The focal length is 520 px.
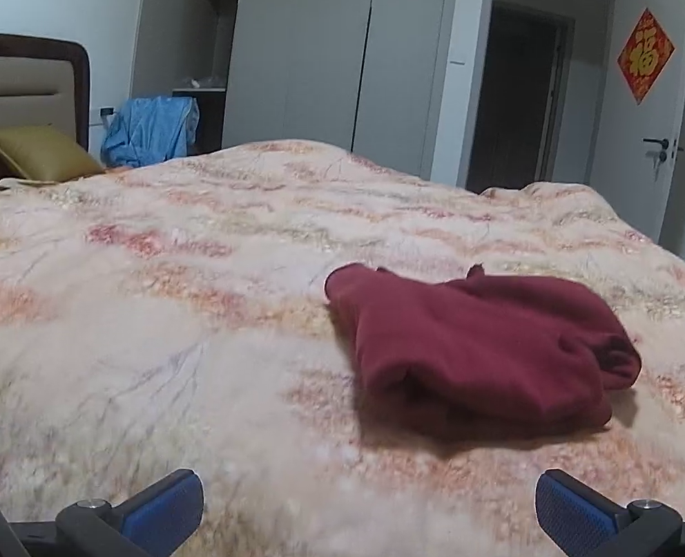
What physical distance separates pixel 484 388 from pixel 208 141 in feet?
10.666

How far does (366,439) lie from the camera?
31.5 cm

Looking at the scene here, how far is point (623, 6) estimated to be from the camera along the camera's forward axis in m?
2.467

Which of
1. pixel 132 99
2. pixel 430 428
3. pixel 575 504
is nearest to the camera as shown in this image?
pixel 575 504

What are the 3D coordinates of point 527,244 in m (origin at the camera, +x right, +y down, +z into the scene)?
(0.356, -0.071, 0.954)

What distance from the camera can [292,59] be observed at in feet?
9.795

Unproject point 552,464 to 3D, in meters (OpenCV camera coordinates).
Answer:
(0.137, 0.119, 0.300)

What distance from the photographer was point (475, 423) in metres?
0.335

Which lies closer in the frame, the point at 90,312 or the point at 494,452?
the point at 494,452

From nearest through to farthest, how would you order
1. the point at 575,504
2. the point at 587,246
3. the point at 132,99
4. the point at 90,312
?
the point at 575,504 → the point at 90,312 → the point at 587,246 → the point at 132,99

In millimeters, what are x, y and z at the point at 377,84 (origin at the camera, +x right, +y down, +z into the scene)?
(197, -1177, 2967)

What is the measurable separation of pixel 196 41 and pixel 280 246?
325.3 cm

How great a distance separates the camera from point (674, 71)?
201.9cm

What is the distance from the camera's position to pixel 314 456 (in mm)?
294

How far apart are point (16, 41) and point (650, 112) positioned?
115.44 inches

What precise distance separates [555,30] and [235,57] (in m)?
2.859

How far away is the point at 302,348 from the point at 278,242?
347mm

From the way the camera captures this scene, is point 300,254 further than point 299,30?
No

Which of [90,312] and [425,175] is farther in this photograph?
[425,175]

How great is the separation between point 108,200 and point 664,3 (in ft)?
8.959

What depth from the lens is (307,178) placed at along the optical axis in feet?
5.389

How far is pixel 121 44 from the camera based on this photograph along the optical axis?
257.9 centimetres

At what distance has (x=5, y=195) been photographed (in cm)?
86.2
